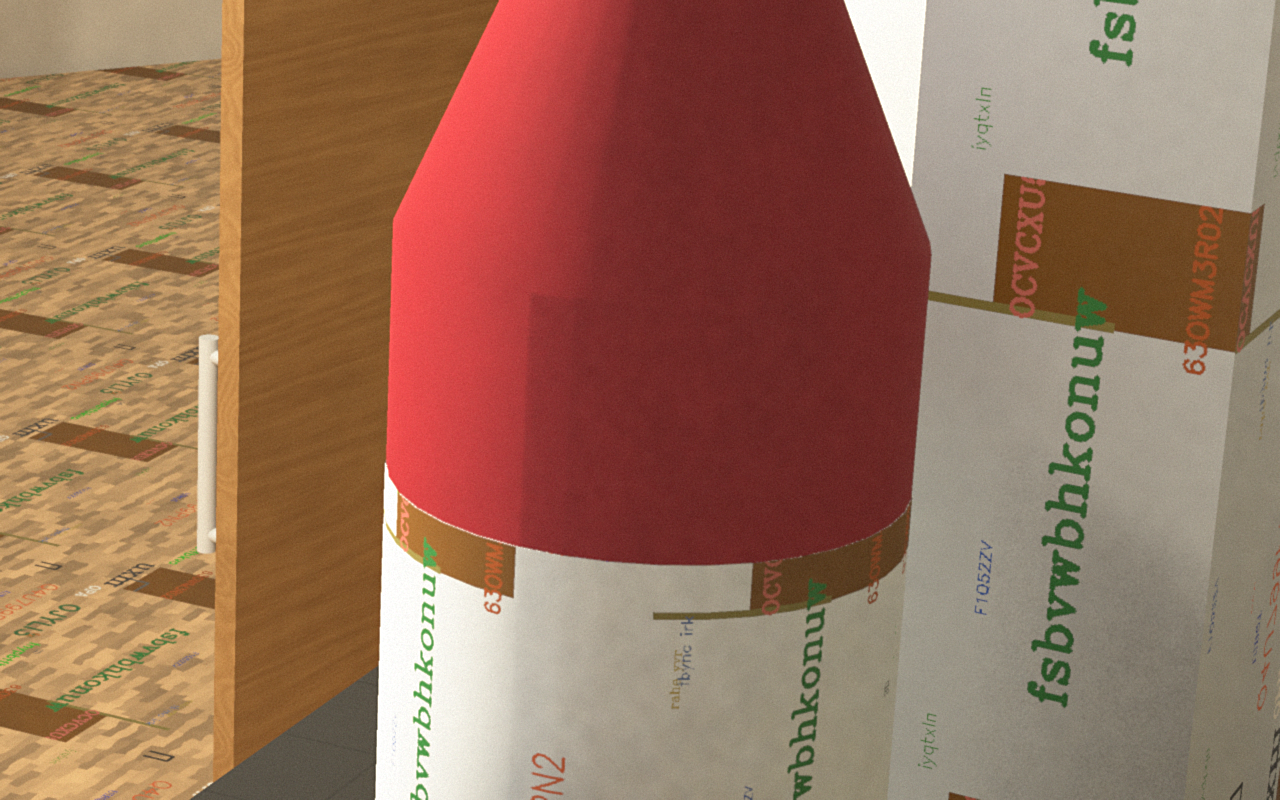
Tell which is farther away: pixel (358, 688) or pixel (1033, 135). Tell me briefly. Probably pixel (358, 688).
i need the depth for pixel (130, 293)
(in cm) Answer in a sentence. The camera is 324 centimeters from pixel (130, 293).
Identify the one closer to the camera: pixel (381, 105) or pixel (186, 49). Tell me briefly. Pixel (381, 105), by the look of it.
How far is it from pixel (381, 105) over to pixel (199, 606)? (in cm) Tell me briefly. ~82 centimeters
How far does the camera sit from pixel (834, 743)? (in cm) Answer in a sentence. It's 44 centimeters away.
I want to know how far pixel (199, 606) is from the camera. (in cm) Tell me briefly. Looks like 243 centimeters.
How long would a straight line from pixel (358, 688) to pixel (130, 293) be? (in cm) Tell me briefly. approx 253 centimeters
